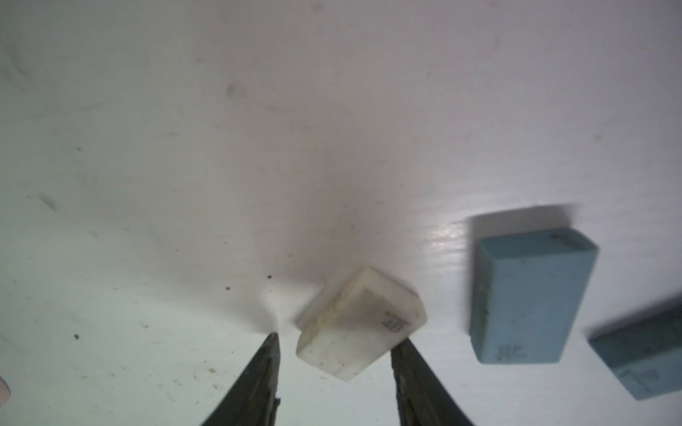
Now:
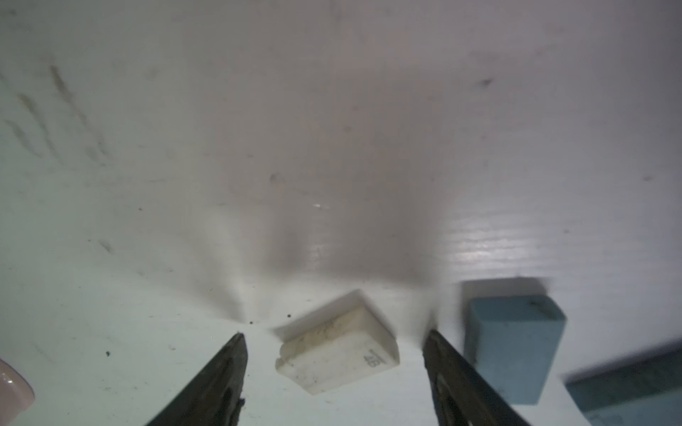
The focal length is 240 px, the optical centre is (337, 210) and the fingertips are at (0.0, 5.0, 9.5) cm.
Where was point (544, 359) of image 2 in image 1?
[570, 301]
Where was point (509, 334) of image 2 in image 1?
[528, 273]
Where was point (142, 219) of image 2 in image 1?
[84, 165]
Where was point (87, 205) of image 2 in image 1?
[18, 150]
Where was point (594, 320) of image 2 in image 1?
[626, 256]
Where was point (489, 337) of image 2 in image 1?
[503, 280]
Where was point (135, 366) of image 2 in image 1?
[108, 350]
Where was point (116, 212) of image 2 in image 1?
[53, 156]
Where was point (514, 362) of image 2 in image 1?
[534, 310]
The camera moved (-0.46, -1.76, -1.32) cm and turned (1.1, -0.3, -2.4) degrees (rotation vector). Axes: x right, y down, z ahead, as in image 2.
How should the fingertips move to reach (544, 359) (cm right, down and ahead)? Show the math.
Same point in image 1: (570, 301)
Lens distortion: small, but non-square pixels can throw off triangulation
Estimated depth ≈ 7.9 cm
Right of the camera ≈ 6.9 cm
Down from the camera ≈ 4.6 cm
From the fingertips = (right, down, depth) − fingertips = (6.9, 4.6, 7.9) − (0.0, 5.0, 9.5) = (6.9, -0.4, -1.6) cm
Would closing now pinch that exact spot? no
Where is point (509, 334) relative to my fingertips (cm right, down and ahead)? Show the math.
Same point in image 1: (528, 273)
Lens distortion: small, but non-square pixels can throw off triangulation
Estimated depth ≈ 7.6 cm
Right of the camera ≈ 5.5 cm
Down from the camera ≈ 3.7 cm
From the fingertips = (right, down, depth) − fingertips = (5.5, 3.7, 7.6) − (0.0, 5.0, 9.5) = (5.5, -1.3, -1.9) cm
Would closing now pinch that exact spot? no
